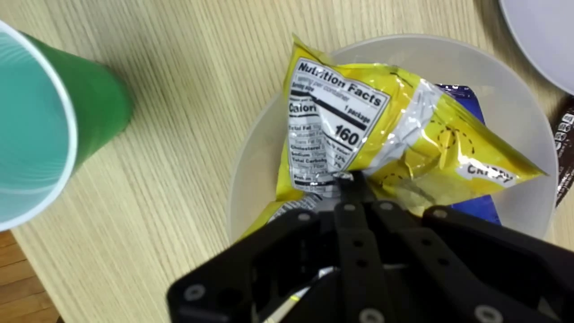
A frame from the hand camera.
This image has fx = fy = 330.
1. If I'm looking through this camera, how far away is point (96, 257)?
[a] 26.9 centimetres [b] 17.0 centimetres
[a] 26.9 centimetres
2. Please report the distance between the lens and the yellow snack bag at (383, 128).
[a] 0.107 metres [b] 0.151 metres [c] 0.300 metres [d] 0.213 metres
[b] 0.151 metres
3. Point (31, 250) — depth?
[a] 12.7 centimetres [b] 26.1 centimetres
[b] 26.1 centimetres
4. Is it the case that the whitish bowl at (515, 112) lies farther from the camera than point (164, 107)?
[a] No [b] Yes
[a] No
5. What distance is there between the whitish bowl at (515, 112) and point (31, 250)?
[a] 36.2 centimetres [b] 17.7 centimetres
[a] 36.2 centimetres
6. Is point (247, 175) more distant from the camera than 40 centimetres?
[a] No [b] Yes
[a] No
